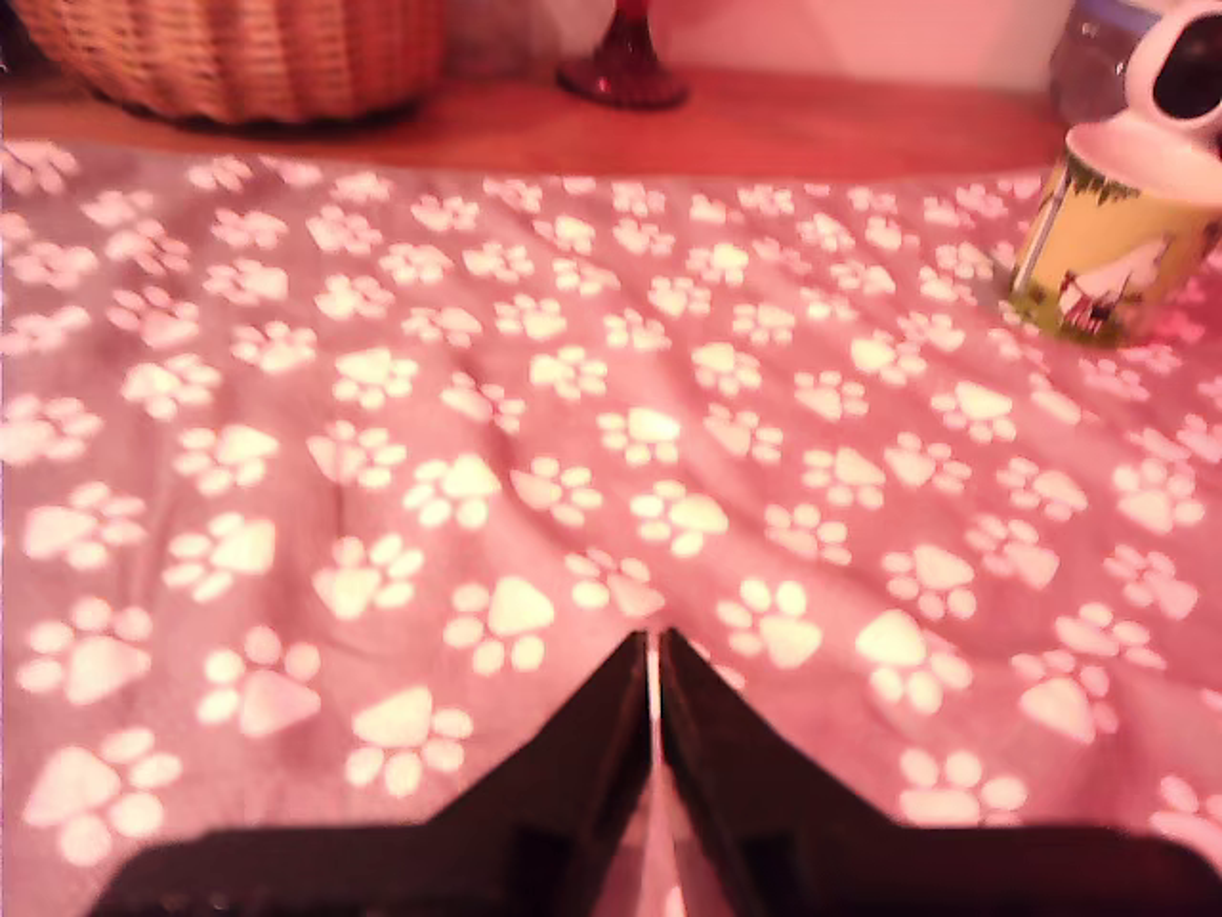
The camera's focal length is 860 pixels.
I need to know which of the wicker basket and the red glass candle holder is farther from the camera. The red glass candle holder is the farther one.
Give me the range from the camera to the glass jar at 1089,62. 64.2 centimeters from the camera.
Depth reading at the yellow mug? Looks like 37.6 centimeters.
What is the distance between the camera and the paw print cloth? It's roughly 28.3 centimeters from the lens.
